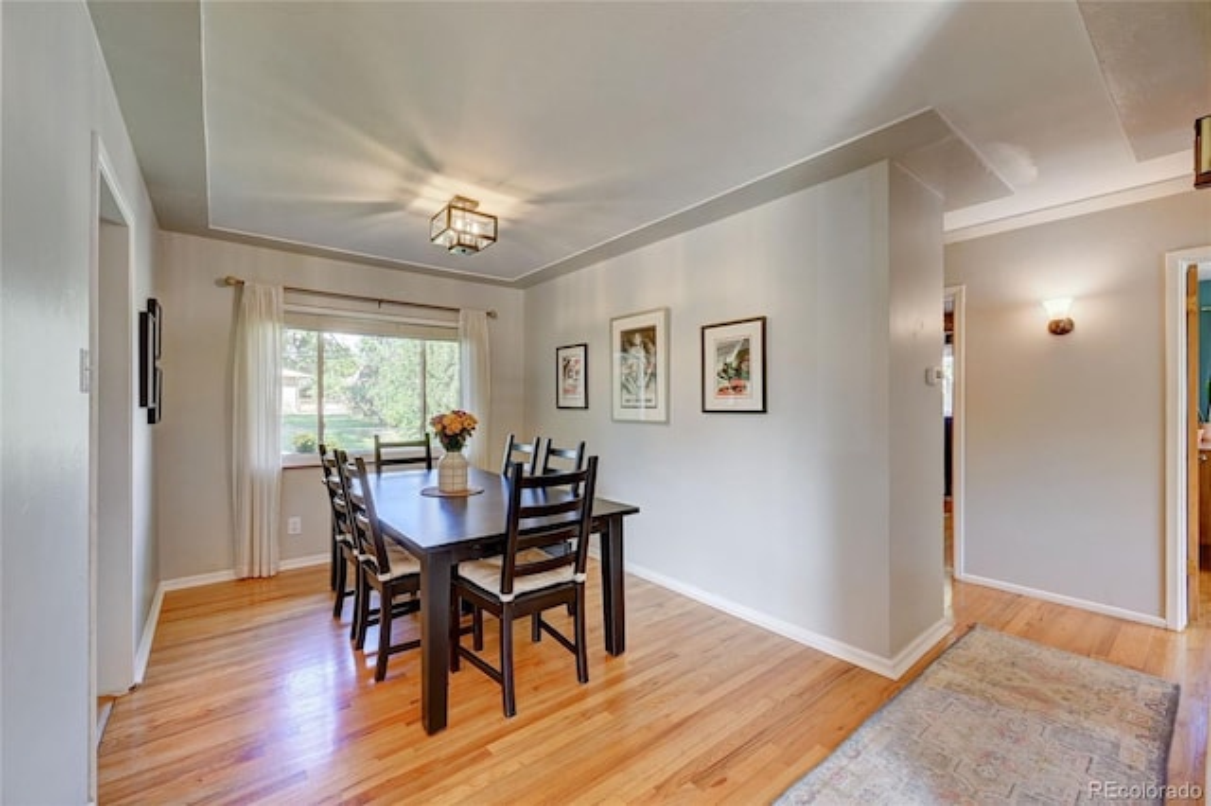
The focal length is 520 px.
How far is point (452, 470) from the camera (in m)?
2.896
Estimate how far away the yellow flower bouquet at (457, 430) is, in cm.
296.1
